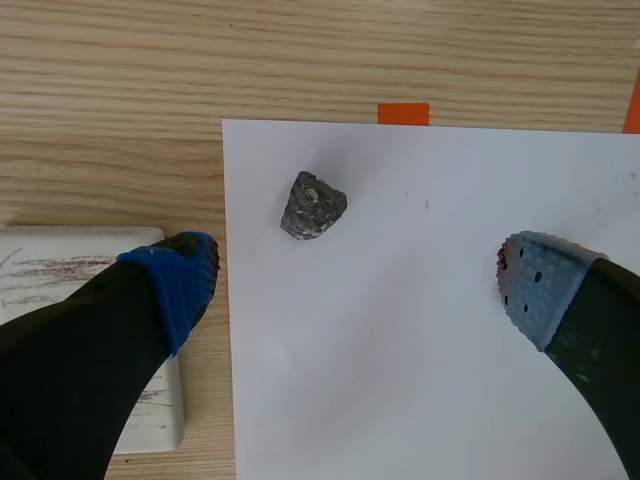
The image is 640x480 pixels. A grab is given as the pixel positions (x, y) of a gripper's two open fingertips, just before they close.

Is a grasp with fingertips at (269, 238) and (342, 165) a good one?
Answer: Yes

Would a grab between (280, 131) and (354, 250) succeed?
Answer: Yes

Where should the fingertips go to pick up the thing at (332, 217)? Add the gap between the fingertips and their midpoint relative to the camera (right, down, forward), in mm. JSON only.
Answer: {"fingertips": [[252, 220], [374, 191]], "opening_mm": 48, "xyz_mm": [-4, -16, 152]}

